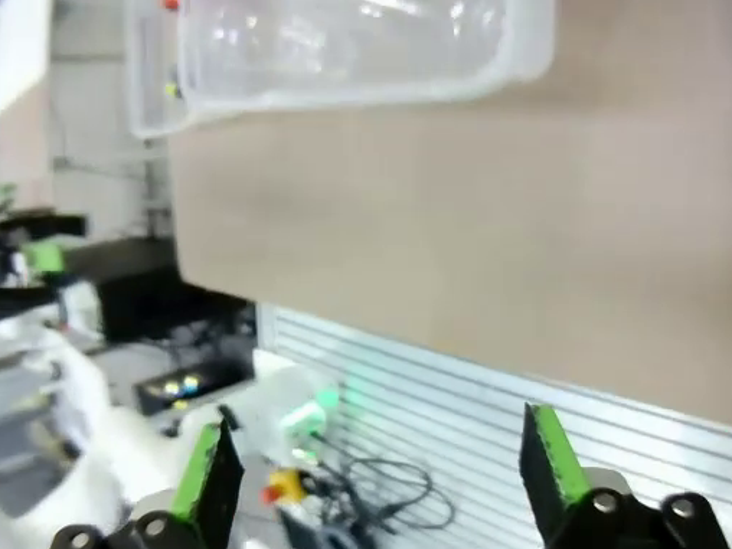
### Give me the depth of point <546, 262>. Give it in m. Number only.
0.479

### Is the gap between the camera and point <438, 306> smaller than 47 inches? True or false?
true

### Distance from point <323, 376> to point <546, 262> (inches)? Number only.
22.8

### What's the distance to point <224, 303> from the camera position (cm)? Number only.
213.7

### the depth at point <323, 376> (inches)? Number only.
37.7

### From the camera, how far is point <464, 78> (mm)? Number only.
500

